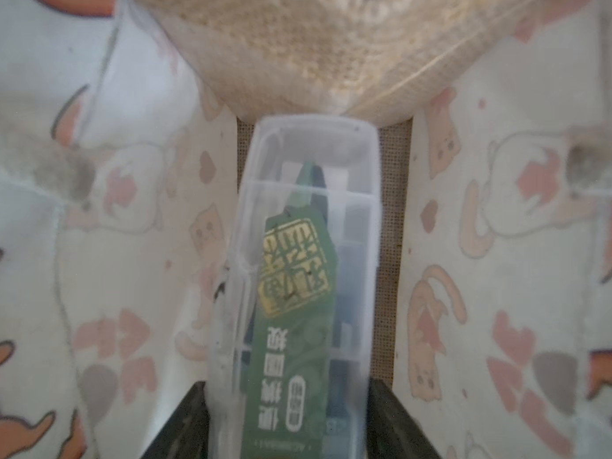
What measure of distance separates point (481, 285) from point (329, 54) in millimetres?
94

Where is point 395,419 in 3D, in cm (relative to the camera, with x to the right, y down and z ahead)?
(2.2, 4.5, 7.7)

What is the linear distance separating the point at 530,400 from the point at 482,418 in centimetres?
2.8

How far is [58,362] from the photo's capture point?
7.3 cm

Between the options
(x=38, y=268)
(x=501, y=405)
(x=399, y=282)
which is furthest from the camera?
(x=399, y=282)

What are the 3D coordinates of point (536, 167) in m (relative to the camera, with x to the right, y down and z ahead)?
(0.067, -0.017, 0.092)

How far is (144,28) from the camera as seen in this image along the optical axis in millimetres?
70

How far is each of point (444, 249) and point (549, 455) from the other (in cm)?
7.5

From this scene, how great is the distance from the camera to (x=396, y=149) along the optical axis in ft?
0.621

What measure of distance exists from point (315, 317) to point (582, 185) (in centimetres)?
7.0

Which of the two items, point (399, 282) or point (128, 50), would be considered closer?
point (128, 50)

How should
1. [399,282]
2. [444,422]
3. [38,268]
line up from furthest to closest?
[399,282] > [444,422] > [38,268]

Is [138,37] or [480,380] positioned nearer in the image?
[138,37]

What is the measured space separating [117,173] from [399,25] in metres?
0.080

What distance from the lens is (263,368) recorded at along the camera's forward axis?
7.6cm

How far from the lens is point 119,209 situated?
0.278 feet

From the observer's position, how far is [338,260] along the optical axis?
82 millimetres

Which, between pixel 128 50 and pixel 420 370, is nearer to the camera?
pixel 128 50

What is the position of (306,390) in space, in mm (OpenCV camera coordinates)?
(0, 39, 77)

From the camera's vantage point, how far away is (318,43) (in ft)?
0.245

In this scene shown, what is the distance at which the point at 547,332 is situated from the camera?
0.290 ft

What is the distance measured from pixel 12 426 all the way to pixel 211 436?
0.045 metres

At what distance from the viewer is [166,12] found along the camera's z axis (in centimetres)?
7.0
